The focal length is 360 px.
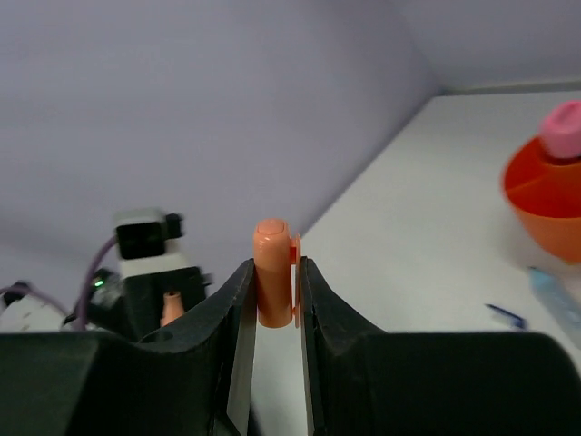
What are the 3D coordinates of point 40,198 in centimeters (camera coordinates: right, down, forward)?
(-46.2, -4.1, 65.1)

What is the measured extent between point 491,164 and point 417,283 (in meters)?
0.229

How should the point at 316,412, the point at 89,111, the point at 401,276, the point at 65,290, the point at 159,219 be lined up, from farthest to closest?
the point at 65,290, the point at 89,111, the point at 401,276, the point at 159,219, the point at 316,412

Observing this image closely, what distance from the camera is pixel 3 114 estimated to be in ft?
1.951

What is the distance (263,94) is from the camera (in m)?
0.730

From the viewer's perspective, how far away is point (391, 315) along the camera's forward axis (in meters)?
0.499

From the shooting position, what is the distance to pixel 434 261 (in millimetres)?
511

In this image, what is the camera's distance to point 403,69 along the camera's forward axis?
2.656ft

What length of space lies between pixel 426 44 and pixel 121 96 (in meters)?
0.636

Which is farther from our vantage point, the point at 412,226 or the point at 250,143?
the point at 250,143

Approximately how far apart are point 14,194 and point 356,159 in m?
0.683

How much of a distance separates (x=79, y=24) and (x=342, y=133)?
0.534 meters

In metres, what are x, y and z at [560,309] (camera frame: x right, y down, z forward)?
(0.264, 0.087, 0.349)

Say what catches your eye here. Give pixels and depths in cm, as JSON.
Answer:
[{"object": "cap", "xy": [272, 286], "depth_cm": 10.9}]

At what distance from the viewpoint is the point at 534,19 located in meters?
0.549

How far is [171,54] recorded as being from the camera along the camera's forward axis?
2.158 feet

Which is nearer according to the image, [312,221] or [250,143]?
[250,143]

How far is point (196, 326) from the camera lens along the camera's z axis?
0.263 ft
